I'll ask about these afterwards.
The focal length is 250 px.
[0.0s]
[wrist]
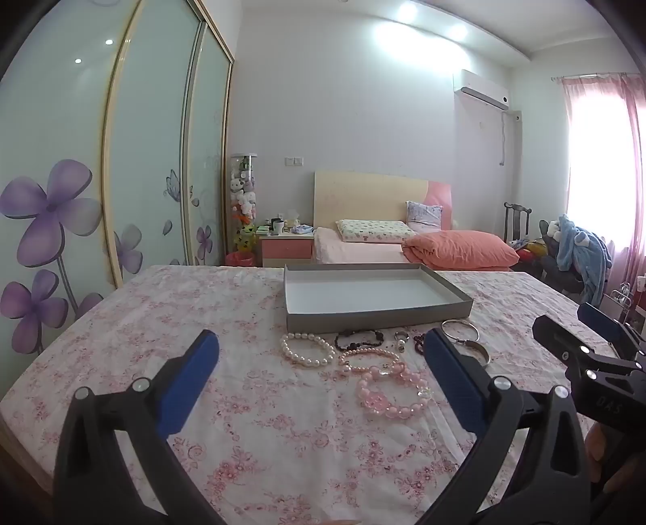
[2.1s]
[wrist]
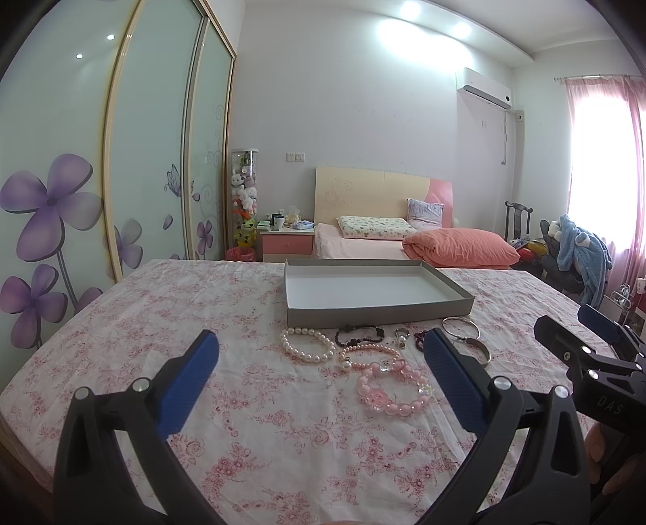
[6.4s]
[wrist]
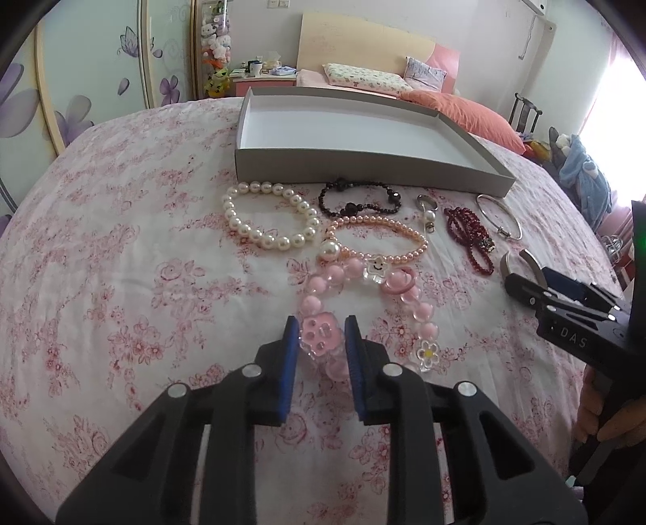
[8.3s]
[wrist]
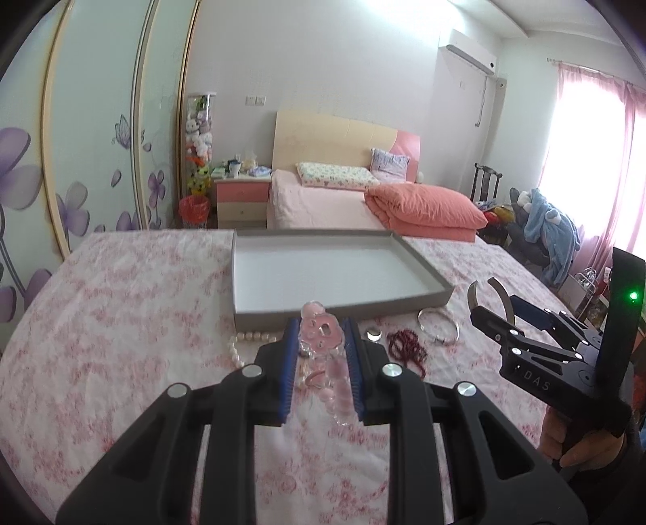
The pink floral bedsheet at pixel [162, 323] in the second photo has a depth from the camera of 0.32 metres.
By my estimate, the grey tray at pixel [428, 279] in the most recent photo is 0.41 metres from the camera.
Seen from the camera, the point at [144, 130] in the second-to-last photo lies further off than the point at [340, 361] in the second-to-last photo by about 0.13 metres.
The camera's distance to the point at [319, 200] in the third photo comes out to 0.19 metres.
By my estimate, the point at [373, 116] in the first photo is 2.14 metres from the camera.
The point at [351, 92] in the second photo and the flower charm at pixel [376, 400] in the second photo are 2.58 metres apart.
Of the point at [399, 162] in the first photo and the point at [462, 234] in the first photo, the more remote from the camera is the point at [399, 162] in the first photo.
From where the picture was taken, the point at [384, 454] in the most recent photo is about 0.17 metres away.
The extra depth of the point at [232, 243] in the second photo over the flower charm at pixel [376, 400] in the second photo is 2.14 metres.
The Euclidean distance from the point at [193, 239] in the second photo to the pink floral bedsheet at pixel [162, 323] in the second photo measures 1.41 metres.
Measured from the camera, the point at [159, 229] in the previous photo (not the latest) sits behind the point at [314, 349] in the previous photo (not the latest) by 0.04 metres.
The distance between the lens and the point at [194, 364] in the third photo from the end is 0.08 metres.
